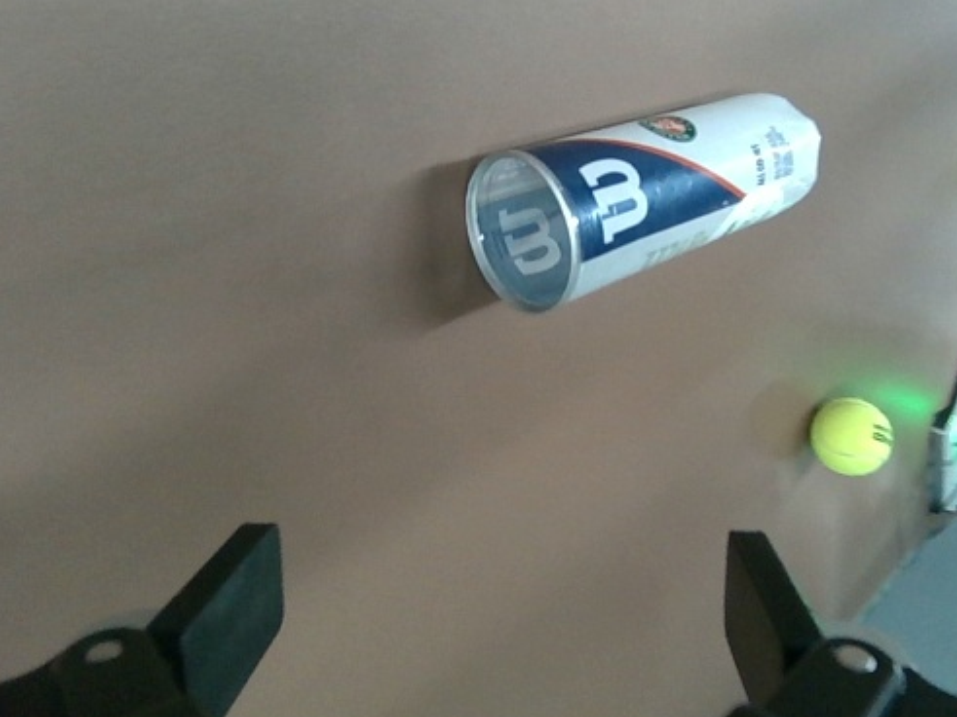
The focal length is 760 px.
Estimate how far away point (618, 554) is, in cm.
51.6
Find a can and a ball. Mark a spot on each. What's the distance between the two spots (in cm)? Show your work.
Can: at (581, 211), depth ~ 31.9 cm
Ball: at (850, 433), depth ~ 63.8 cm
Offset in the image plane ~ 28.7 cm
Depth offset = 63.8 - 31.9 = 31.9 cm
Distance = sqrt(offset in the image plane**2 + depth offset**2) = sqrt(28.7**2 + 31.9**2) = 42.9 cm
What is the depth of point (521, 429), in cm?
42.4
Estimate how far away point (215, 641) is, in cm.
12.4
